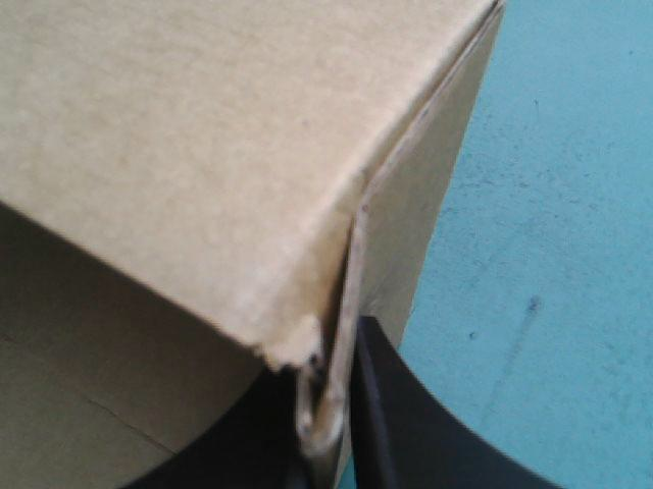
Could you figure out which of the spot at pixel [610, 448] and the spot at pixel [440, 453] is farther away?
The spot at pixel [610, 448].
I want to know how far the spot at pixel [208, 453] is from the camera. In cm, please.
6.7 centimetres.
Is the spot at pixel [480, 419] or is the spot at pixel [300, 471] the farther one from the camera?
The spot at pixel [480, 419].
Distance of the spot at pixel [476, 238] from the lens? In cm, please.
28.7 centimetres.
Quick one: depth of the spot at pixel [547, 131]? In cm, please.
32.5 centimetres.
